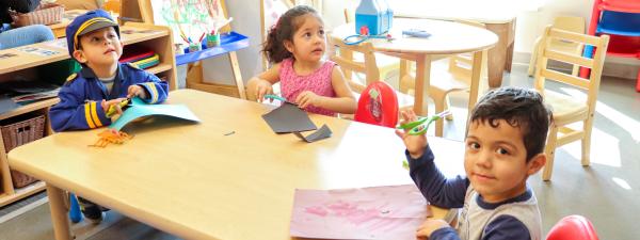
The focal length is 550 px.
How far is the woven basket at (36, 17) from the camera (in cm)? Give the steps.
Endpoints: (10, 14), (63, 11)
Physical size ≈ 34.5 cm
Size in pixels = √((63 − 10)² + (14 − 11)²) = 53 px
Depth = focal length × physical size ÷ size in pixels = 550 × 34.5 ÷ 53 = 358.0 cm
